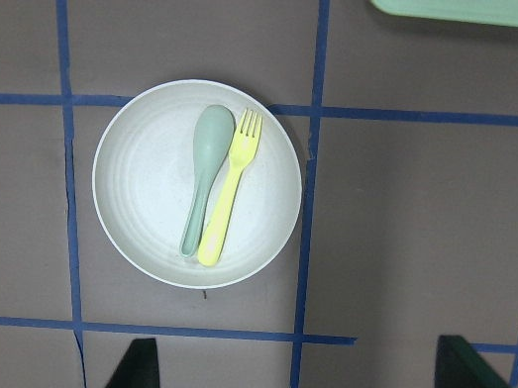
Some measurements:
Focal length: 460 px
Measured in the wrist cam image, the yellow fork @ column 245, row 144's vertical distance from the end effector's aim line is 6.6 centimeters up.
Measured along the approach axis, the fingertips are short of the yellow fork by 29.3 centimeters.
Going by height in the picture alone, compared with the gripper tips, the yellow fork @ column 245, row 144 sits higher.
